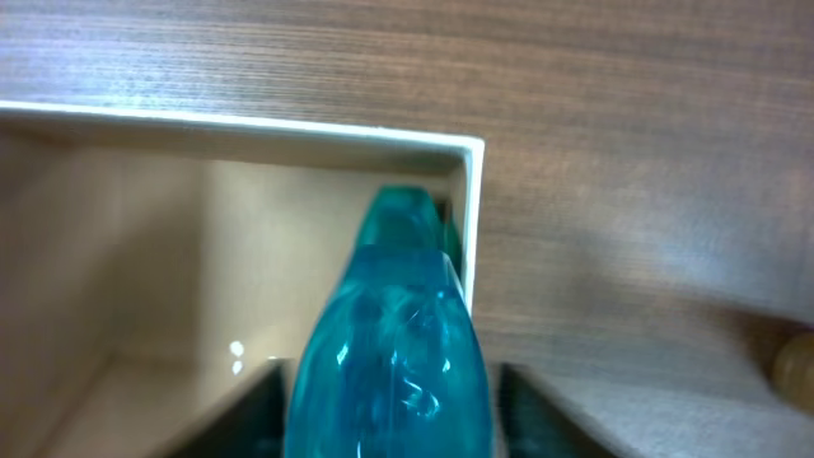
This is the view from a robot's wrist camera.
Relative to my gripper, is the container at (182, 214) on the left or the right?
left
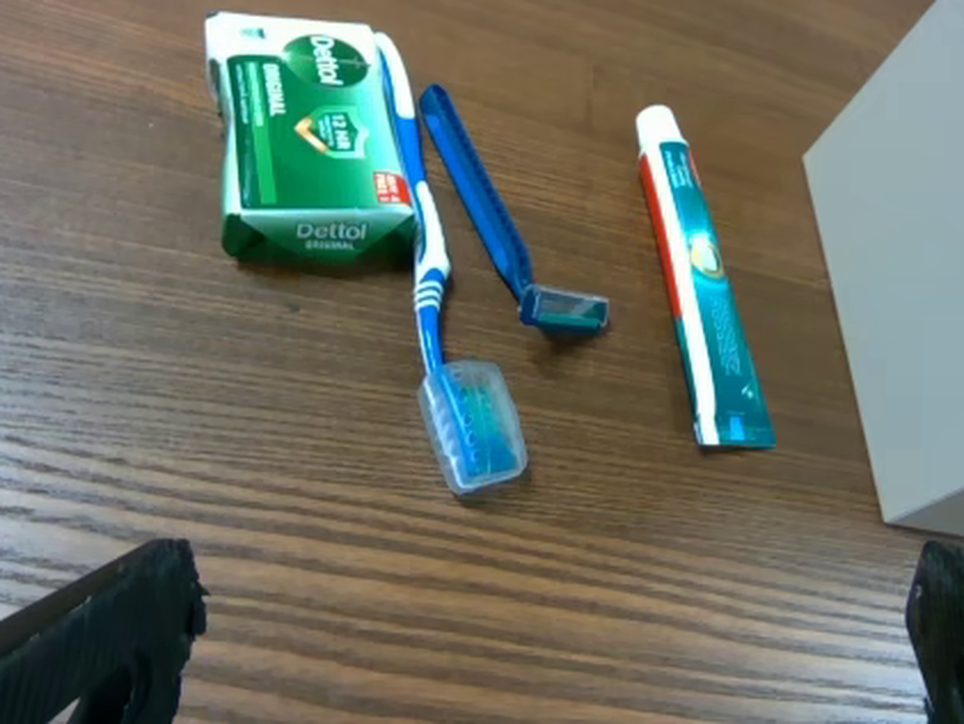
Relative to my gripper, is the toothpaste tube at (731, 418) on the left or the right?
right
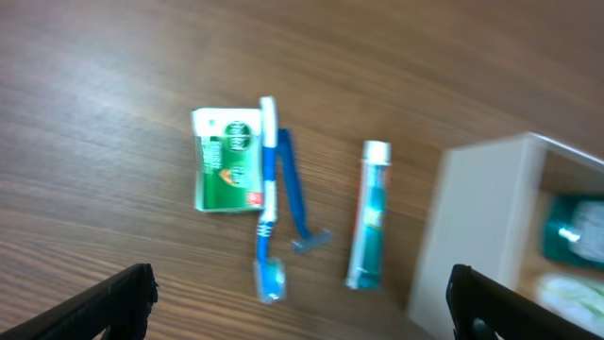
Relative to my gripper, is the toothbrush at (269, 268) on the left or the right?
left
